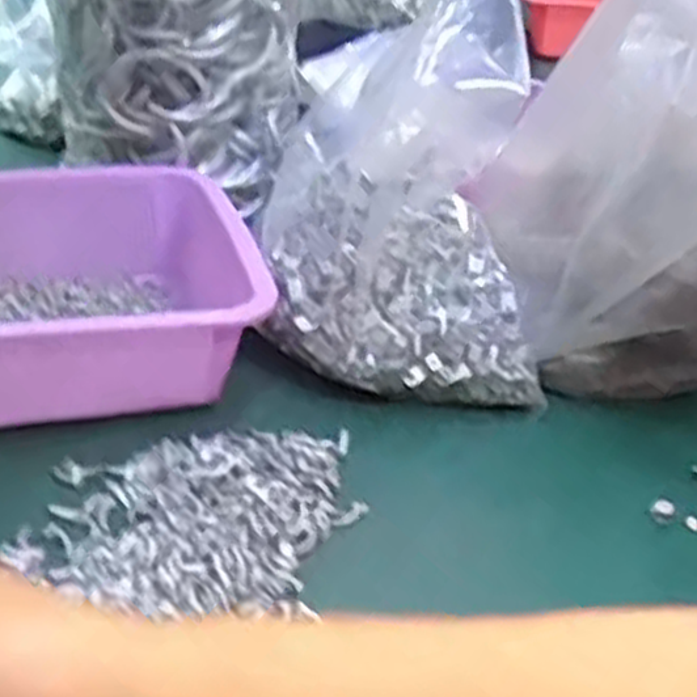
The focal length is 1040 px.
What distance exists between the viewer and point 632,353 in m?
0.638

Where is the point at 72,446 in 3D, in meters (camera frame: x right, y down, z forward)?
(-0.151, 0.053, 0.580)

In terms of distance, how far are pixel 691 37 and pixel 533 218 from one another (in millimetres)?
177

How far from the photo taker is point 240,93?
0.749 m

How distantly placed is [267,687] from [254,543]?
0.287 metres

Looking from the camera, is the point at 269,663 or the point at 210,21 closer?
the point at 269,663

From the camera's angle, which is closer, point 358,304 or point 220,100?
point 358,304

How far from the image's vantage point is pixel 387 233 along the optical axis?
2.203 feet

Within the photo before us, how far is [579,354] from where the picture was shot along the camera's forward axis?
0.636 metres

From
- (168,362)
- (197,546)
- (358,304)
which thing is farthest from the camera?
(358,304)

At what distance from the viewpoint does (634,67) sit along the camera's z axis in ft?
1.752

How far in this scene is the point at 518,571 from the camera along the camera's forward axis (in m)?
0.542

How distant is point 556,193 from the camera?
2.147 ft

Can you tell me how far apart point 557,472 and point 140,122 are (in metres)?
0.379

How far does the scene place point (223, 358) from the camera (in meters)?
0.584

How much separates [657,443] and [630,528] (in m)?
0.070

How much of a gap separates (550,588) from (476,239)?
0.245m

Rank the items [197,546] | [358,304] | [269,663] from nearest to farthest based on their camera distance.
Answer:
[269,663]
[197,546]
[358,304]

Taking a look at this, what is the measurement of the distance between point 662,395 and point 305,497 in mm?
245

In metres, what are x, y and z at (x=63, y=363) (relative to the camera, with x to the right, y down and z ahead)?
(-0.152, 0.008, 0.559)

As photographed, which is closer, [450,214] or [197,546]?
[197,546]

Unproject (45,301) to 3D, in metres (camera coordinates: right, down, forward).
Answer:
(-0.192, -0.030, 0.663)

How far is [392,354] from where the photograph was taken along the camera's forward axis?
613mm
